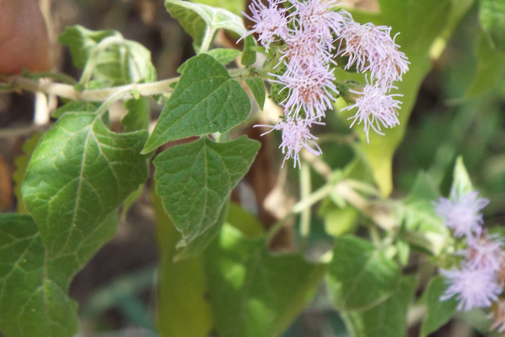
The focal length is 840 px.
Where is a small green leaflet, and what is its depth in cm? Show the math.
Position in the image: (81, 182)
Endpoints: (52, 256), (103, 123)
Span in the image = sqrt((103 - 52)^2 + (256 - 123)^2) = 142 px
Actual span: about 2.1 cm
Distance = focal length * actual span / span in the image = 840 * 2.1 / 142 = 12.4 cm
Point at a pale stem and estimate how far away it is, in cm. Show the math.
Position in the image: (90, 92)
Endpoints: (8, 83), (171, 91)
Span in the image = sqrt((171 - 8)^2 + (91 - 83)^2) = 163 px
Actual span: about 2.7 cm
Distance = focal length * actual span / span in the image = 840 * 2.7 / 163 = 13.9 cm
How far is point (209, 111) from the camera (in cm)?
11.3
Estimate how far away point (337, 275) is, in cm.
15.6
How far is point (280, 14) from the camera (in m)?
0.116
